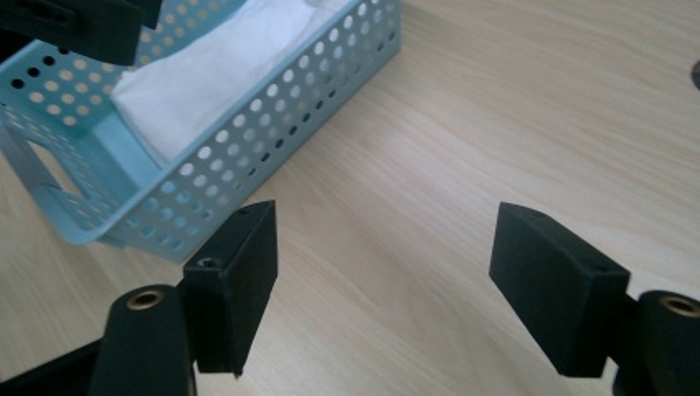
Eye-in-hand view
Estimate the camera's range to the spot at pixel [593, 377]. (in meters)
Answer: Approx. 0.072 m.
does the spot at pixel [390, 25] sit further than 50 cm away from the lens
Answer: Nope.
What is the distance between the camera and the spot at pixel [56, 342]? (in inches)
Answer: Approx. 10.4 in.
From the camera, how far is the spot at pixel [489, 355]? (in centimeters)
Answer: Approx. 21.0 cm.
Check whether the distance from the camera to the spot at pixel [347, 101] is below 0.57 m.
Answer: Yep.
